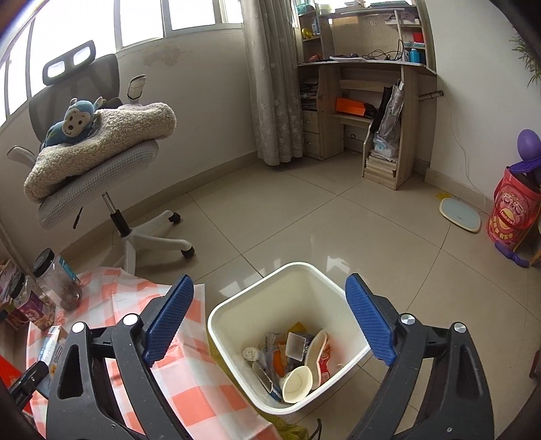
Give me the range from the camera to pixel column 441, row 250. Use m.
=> ~0.647m
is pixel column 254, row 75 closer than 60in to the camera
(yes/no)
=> yes
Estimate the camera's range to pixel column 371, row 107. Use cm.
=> ~113.8cm
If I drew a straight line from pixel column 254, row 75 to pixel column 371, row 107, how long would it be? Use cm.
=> ~79.1cm
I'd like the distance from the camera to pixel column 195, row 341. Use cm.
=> ~34.5cm
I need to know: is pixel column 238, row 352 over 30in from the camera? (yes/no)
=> no
